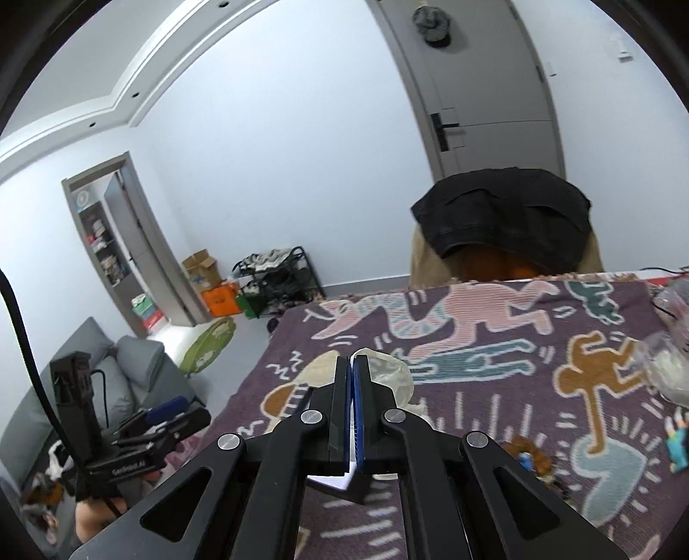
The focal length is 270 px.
How big is the depth gap between pixel (125,243) and pixel (431,356)?
a. 1.34m b. 1.90m
Answer: b.
Of pixel (305,129) and pixel (468,312), which one is farther from the camera?
a. pixel (305,129) b. pixel (468,312)
Answer: a.
Roughly how much farther back than pixel (504,224) is pixel (330,108)?
a. 0.41m b. 1.50m c. 0.79m
Answer: c.
More than 0.56m between the camera and pixel (266,81)?
a. No b. Yes
Answer: b.
